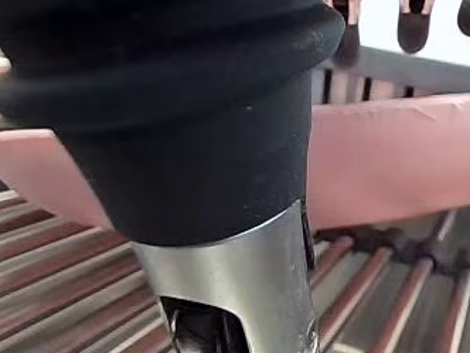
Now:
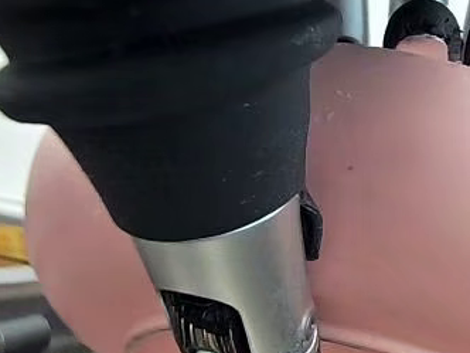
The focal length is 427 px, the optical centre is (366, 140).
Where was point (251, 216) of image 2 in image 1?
on the gripper
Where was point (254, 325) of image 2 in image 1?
on the gripper
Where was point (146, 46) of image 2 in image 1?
on the gripper
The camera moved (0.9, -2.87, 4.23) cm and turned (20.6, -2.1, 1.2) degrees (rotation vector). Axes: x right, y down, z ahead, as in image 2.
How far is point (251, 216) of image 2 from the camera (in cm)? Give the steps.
Match in image 1: it moves with the camera, so can't triangulate
Depth by eye ≈ 6.1 cm
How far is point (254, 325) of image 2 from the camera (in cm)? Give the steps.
Match in image 1: it moves with the camera, so can't triangulate
Depth by eye ≈ 6.8 cm
